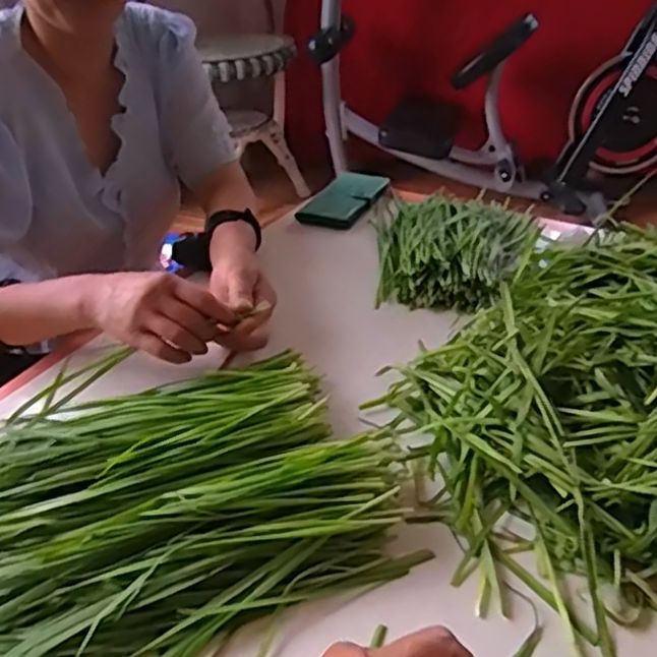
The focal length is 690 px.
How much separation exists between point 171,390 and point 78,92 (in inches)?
18.31

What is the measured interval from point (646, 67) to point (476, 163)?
0.66 meters

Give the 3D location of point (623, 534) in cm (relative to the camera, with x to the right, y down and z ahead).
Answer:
(19.6, 13.7, 46.1)

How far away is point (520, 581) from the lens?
1.512ft

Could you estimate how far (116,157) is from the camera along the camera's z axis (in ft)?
2.87

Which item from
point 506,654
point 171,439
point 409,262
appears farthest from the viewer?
point 409,262

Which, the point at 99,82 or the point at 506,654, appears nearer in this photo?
the point at 506,654

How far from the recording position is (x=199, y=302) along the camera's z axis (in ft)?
2.03

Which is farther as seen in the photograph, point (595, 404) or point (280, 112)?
point (280, 112)

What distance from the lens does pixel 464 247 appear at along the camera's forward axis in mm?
770

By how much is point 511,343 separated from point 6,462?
16.23 inches

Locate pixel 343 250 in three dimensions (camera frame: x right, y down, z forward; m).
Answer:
(0.019, -0.098, 0.871)

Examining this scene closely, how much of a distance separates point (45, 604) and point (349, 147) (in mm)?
2536

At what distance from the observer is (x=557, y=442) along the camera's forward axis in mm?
506

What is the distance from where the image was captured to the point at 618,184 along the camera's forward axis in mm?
2673

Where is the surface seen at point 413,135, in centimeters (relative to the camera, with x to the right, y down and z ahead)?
(31.1, -70.7, 254.6)

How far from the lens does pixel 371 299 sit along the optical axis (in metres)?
0.77

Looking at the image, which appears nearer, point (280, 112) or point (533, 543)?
point (533, 543)

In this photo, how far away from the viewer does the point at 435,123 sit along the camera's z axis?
8.286 ft

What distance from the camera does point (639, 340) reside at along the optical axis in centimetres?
51.5

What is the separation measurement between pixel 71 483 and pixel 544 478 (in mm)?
347

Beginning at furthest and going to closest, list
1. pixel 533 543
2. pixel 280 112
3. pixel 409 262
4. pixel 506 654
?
pixel 280 112 > pixel 409 262 > pixel 533 543 > pixel 506 654

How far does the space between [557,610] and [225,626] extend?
0.21m
